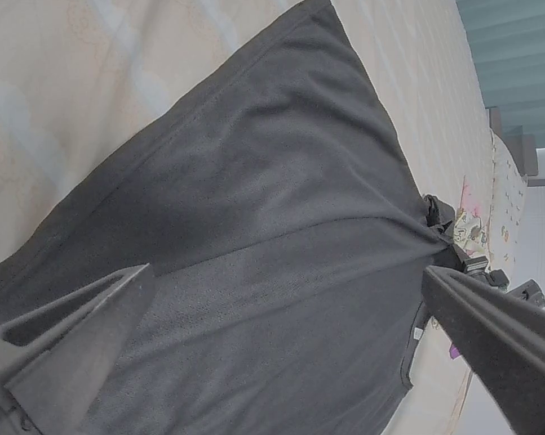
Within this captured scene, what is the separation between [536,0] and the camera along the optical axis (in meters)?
0.812

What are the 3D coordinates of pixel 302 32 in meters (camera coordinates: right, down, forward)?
(0.026, -0.159, 0.220)

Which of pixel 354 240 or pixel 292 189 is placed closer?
pixel 292 189

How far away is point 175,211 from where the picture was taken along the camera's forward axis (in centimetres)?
16.7

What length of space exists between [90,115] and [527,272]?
1.719 meters

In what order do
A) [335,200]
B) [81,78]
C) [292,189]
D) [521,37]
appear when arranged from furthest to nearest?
1. [521,37]
2. [335,200]
3. [292,189]
4. [81,78]

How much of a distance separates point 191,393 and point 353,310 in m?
0.200

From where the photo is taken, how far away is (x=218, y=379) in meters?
0.208

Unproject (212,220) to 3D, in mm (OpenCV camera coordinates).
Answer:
(-37, 2, 184)

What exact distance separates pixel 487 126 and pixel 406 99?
3.892ft

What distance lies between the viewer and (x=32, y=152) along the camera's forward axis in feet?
0.381

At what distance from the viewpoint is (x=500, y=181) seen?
114.6 cm

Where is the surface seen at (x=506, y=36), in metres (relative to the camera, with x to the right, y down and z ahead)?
(1.245, -0.857, 1.055)

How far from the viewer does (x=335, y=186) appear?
0.893 feet

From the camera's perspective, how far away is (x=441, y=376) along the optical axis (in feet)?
2.458

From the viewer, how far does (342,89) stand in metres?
0.265

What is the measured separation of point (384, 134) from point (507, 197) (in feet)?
4.025

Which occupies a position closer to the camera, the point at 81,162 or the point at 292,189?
the point at 81,162

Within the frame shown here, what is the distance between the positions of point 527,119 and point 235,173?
2103 mm

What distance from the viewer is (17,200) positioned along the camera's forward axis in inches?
4.55

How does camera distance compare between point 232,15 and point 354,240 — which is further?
point 354,240

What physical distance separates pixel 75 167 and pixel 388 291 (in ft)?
1.277

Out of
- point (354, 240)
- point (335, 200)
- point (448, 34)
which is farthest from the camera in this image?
point (448, 34)
